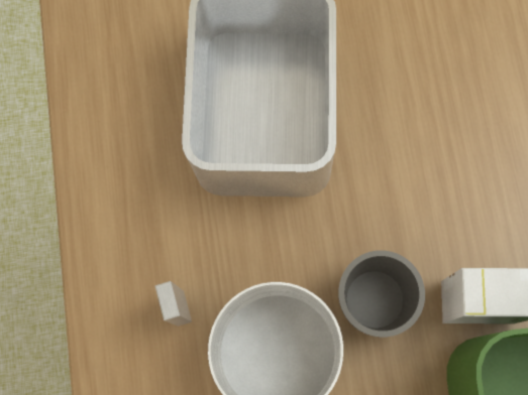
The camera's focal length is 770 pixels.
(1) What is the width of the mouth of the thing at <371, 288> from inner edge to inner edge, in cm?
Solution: 4.7
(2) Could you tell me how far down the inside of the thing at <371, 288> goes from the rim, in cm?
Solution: 4.3
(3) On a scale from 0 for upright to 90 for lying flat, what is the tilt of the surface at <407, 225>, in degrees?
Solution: 90
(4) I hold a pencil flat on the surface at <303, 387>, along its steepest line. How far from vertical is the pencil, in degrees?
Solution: 90
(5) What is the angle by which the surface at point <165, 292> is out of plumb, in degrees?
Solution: 90
